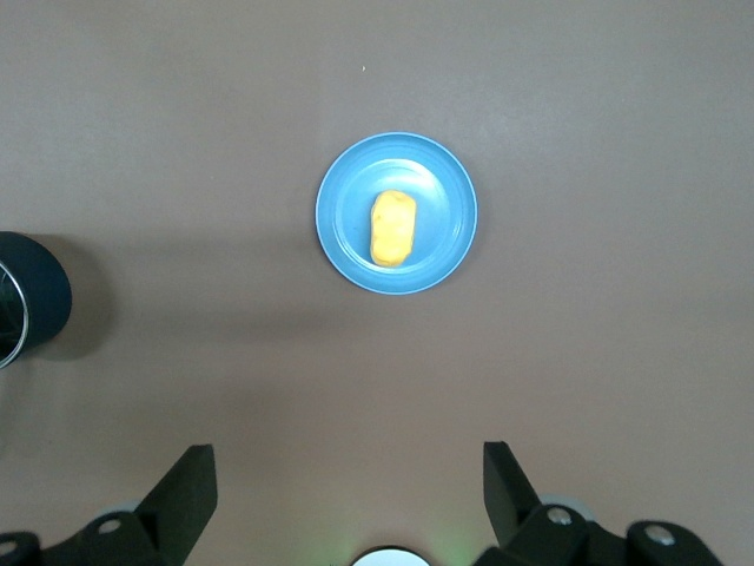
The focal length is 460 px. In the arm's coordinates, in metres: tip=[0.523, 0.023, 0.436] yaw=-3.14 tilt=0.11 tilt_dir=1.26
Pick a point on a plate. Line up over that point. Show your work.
Plate: pixel (404, 162)
Where the gripper would land: (378, 261)
Error right in the image ≈ 0.032 m
Error up in the image ≈ 0.117 m
Image right, in the arm's axes = (cos(yaw), sin(yaw)) = (cos(-3.14), sin(-3.14)) = (-1.000, -0.002)
Image up, in the arm's axes = (-sin(yaw), cos(yaw)) = (0.002, -1.000)
Move = error right * image right + error up * image up = 0.032 * (-1.000, -0.002) + 0.117 * (0.002, -1.000) = (-0.032, -0.117) m
Target = tip + move = (0.523, 0.023) + (-0.032, -0.117) = (0.491, -0.094) m
Distance to move = sqrt((-0.032)^2 + (-0.117)^2) = 0.121 m
Lined up before moving (within 0.02 m)? 0.121 >= 0.02, so no
